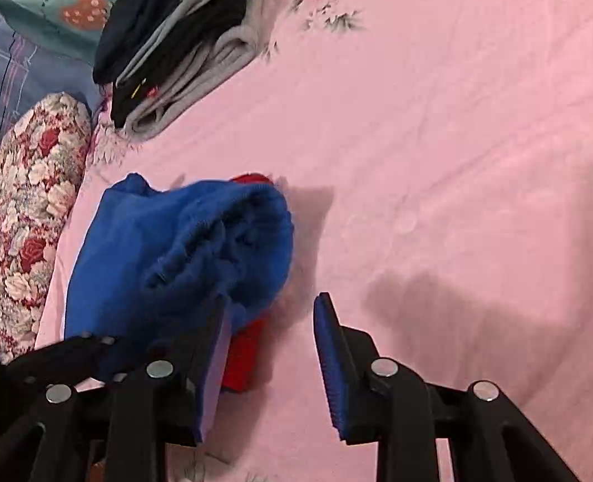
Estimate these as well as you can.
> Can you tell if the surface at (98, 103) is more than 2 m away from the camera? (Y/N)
N
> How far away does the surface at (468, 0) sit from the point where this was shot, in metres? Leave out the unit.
0.218
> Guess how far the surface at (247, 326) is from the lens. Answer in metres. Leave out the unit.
0.204
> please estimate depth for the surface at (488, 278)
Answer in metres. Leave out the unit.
0.143
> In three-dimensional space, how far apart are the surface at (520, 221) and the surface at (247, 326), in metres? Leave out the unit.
0.165
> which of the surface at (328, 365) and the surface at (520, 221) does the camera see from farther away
surface at (520, 221)
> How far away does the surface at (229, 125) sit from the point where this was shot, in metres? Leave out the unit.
0.358
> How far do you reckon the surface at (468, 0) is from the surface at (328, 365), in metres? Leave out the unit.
0.311
